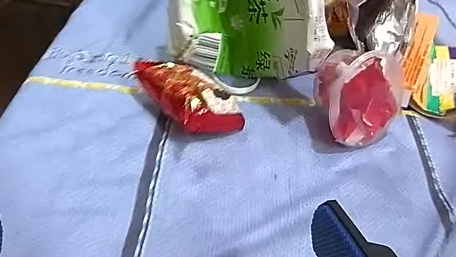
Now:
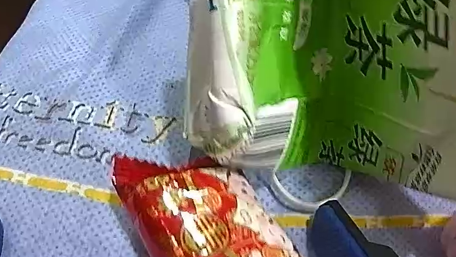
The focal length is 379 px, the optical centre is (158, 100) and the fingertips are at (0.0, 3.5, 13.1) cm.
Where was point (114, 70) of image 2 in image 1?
[128, 41]
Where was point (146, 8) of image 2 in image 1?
[144, 13]
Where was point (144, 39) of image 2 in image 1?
[144, 27]
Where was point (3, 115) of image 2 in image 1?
[66, 60]
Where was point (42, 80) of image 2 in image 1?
[87, 45]
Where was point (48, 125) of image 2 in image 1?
[92, 63]
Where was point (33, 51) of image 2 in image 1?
[80, 33]
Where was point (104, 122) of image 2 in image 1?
[124, 61]
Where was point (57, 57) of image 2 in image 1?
[95, 35]
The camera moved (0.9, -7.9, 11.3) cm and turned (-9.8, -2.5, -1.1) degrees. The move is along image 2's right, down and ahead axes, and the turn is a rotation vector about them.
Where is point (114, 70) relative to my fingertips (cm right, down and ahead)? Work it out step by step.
Same point in image 1: (128, 41)
Lens distortion: small
Corrected for the turn = (128, 41) rotated by (9.8, 2.5, 1.1) degrees = (146, -28)
Shift in y = -28 - 70 = -98 px
Pixels from centre = -28 - 100 = -128 px
Depth = (focal length * move down - pixels from centre * move ahead) / shift = (379 * (-7.9) - (-128) * 11.3) / (-98) = (-2994.1 - (-1446.4)) / (-98) = -1547.7 / (-98) = 15.8 cm
Right of the camera = (x - centre x) * depth / focal length = (114 - 158) * 15.8 / 379 = -1.8 cm
Down from the camera = (y - centre y) * depth / focal length = (70 - 100) * 15.8 / 379 = -1.3 cm
Offset = (right, down, depth) - fingertips = (-1.8, -1.3, 15.8) - (0.0, 3.5, 13.1) = (-1.8, -4.8, 2.7) cm
If I closed now, would that point be between the fingertips? no
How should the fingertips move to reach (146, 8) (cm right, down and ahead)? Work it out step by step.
Same point in image 1: (144, 13)
Lens distortion: small
Corrected for the turn = (144, 13) rotated by (9.8, 2.5, 1.1) degrees = (163, -59)
Shift in y = -59 - 8 = -67 px
Pixels from centre = -59 - 100 = -159 px
Depth = (focal length * move down - pixels from centre * move ahead) / shift = (379 * (-7.9) - (-159) * 11.3) / (-67) = (-2994.1 - (-1796.7)) / (-67) = -1197.4 / (-67) = 17.9 cm
Right of the camera = (x - centre x) * depth / focal length = (146 - 158) * 17.9 / 379 = -0.6 cm
Down from the camera = (y - centre y) * depth / focal length = (8 - 100) * 17.9 / 379 = -4.3 cm
Offset = (right, down, depth) - fingertips = (-0.6, -4.3, 17.9) - (0.0, 3.5, 13.1) = (-0.6, -7.8, 4.8) cm
If I closed now, would that point be between the fingertips? no
